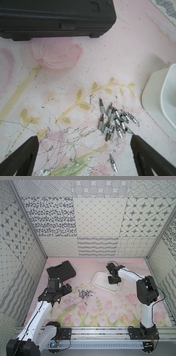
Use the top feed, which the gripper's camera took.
Q: Please estimate how far the closed black tool case at pixel 47,18 lies ahead of the gripper tips along its pointing axis. Round it.
A: 12 cm
Q: Is it a move to the right to line the TCP up with the white storage box at pixel 174,91?
A: Yes
Q: sideways move needed to align with the closed black tool case at pixel 47,18? Round it.
A: Left 6 cm
Q: From the fingertips, how far forward (along the gripper axis) is the white storage box at pixel 174,91? Round it.
A: 25 cm
